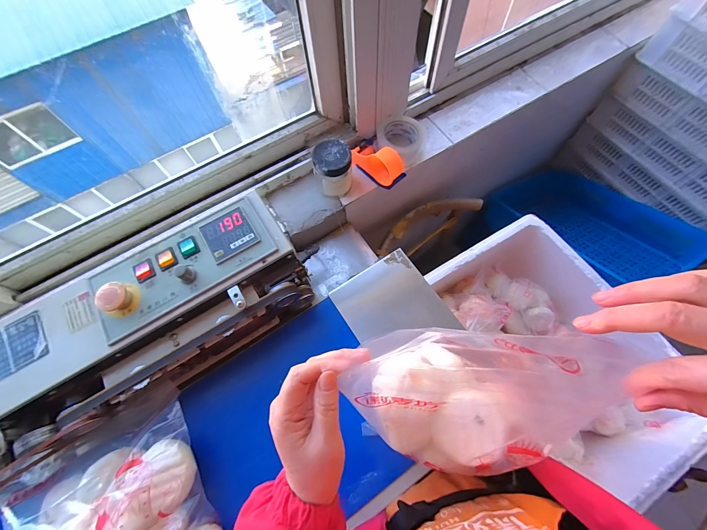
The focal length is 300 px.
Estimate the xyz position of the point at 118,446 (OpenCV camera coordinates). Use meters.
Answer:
(-0.324, 0.250, 0.412)

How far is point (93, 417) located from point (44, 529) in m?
0.119

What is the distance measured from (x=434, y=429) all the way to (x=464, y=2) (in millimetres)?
777

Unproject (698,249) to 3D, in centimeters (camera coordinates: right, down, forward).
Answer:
(116.2, -5.3, 101.1)

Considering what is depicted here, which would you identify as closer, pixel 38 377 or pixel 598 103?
pixel 38 377

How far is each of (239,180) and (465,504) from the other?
0.713m

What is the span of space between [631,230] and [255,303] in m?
1.434

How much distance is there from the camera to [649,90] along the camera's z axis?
0.954m

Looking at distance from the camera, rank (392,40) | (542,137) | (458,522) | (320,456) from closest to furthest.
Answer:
(320,456), (458,522), (392,40), (542,137)

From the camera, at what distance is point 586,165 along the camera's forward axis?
123.5 centimetres

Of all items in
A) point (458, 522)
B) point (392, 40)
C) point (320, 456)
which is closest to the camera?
point (320, 456)

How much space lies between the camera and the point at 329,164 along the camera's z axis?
0.616 m

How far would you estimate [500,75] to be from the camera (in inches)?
33.66

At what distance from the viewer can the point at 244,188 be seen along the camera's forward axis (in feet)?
2.268

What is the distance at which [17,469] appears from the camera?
0.414 m

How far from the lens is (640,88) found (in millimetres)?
972

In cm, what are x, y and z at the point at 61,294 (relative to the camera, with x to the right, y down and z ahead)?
(-41.3, 4.2, 42.2)

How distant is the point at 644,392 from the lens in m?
0.203

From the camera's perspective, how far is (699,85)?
85.3 cm

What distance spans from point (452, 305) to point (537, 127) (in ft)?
2.908

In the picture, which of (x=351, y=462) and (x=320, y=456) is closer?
(x=320, y=456)

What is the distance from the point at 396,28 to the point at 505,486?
0.748m

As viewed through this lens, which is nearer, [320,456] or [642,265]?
[320,456]
